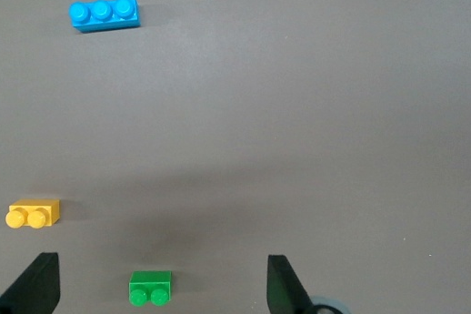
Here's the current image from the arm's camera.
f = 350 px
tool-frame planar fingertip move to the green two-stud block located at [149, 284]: left 4.8 cm, down 20.7 cm
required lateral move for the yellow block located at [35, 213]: left
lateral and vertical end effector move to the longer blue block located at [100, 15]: left 11.1 cm, up 19.1 cm
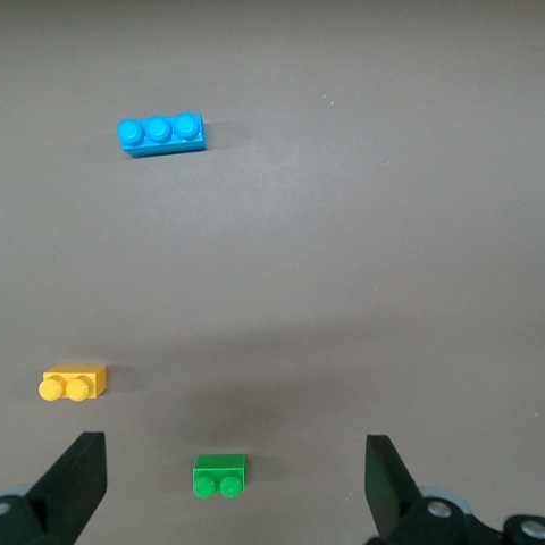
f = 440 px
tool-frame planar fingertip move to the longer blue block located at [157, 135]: left 11.2 cm, up 19.1 cm
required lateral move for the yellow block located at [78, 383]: left
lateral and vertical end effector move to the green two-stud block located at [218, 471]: left 4.8 cm, down 20.7 cm
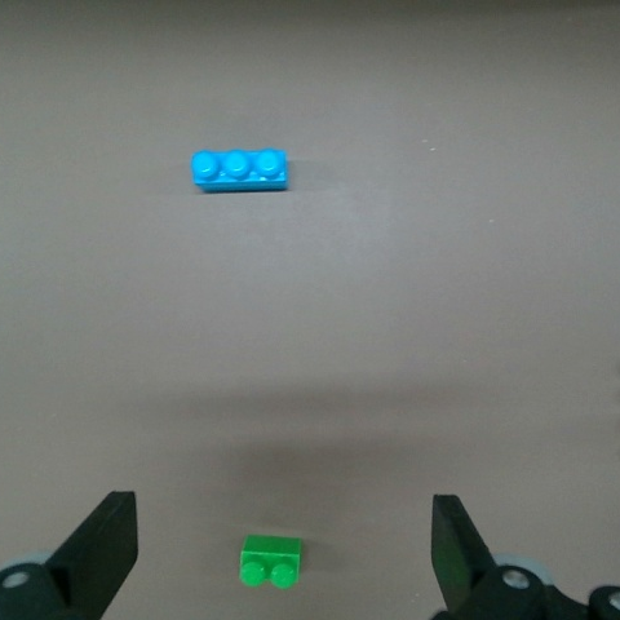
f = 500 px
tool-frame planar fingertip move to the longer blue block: left 8.8 cm, up 17.7 cm
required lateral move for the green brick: left
